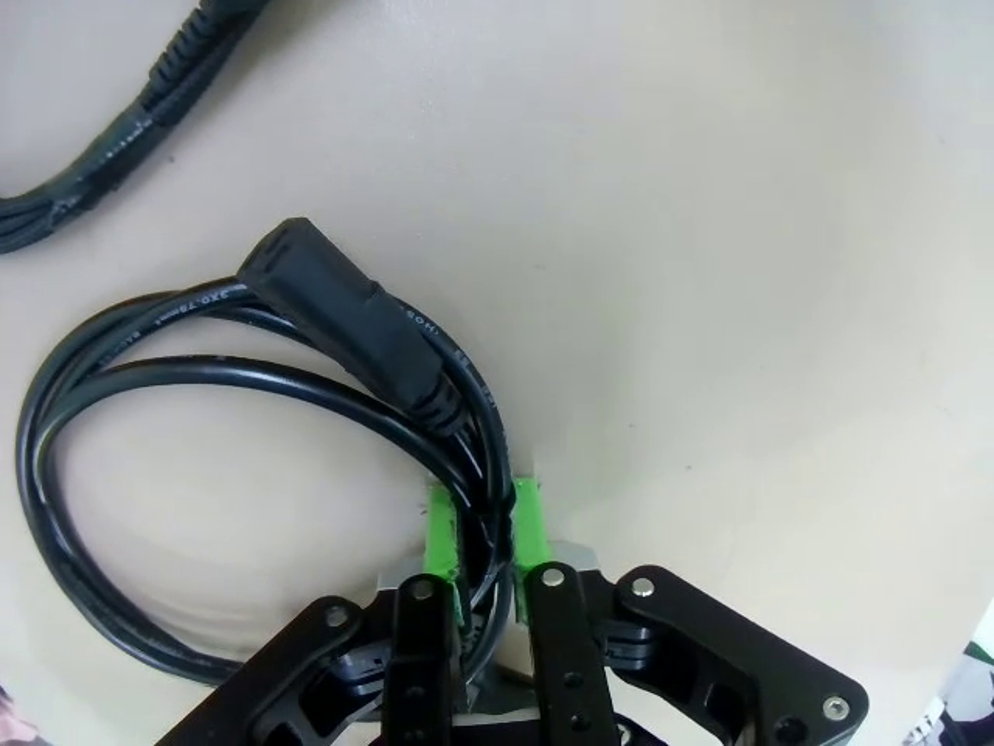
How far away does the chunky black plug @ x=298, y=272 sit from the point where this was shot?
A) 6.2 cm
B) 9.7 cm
B
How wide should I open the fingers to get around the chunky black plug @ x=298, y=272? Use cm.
1.7 cm
